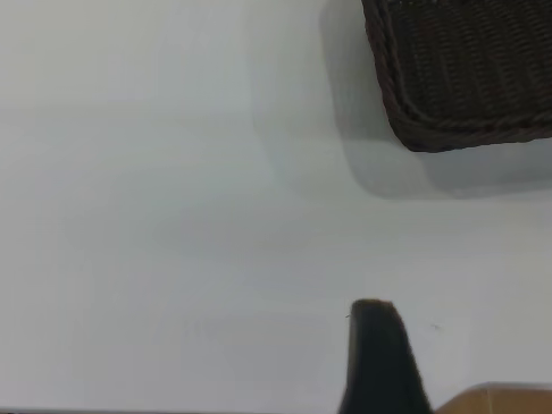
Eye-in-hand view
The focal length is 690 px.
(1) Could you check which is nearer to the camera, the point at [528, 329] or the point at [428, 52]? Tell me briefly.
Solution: Pretty sure it's the point at [528, 329].
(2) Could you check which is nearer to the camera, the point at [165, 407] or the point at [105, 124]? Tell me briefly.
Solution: Pretty sure it's the point at [165, 407].
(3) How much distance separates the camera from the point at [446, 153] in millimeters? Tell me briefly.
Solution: Approximately 543 mm.
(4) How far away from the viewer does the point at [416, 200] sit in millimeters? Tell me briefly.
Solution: It's about 525 mm away.
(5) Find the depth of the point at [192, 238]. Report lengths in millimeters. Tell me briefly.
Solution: Close to 504 mm.
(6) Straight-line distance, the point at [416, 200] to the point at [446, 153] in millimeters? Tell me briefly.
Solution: They're about 49 mm apart.
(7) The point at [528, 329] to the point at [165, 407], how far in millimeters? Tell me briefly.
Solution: It's about 249 mm.
